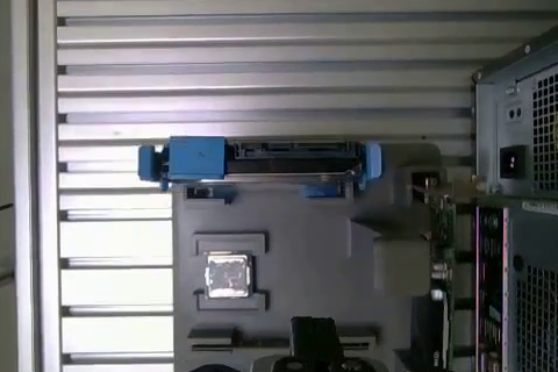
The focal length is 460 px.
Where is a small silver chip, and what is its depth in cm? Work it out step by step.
Location: (227, 271)
Endpoints: (205, 276), (251, 276)
Apparent size = 251 - 205 = 46 px
True size ≈ 3.6 cm
Depth = focal length × true size / apparent size = 460 × 3.6 / 46 = 36.0 cm
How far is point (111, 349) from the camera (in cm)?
37.5
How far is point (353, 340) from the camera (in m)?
0.346
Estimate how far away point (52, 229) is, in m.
0.372
